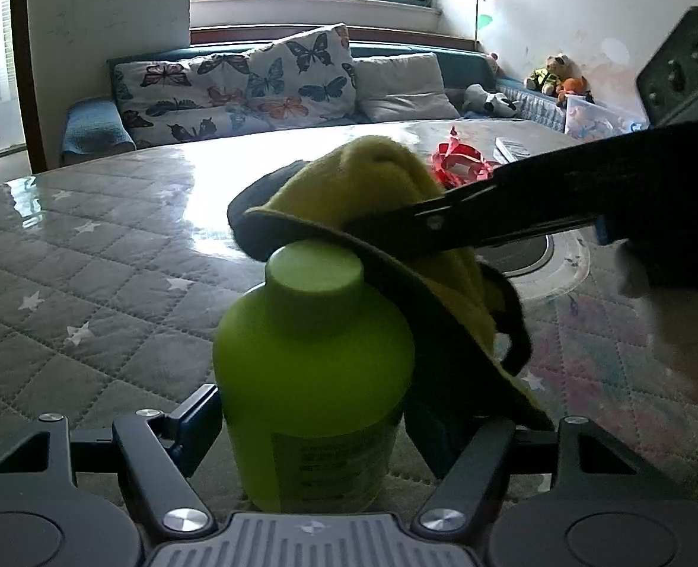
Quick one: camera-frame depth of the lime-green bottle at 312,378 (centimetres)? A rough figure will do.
11
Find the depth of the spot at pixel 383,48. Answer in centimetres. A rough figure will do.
220
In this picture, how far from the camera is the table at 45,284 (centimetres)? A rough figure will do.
30
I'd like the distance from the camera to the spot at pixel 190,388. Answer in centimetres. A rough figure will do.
23
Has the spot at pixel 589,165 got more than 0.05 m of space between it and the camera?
Yes.
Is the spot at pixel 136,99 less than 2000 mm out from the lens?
Yes.
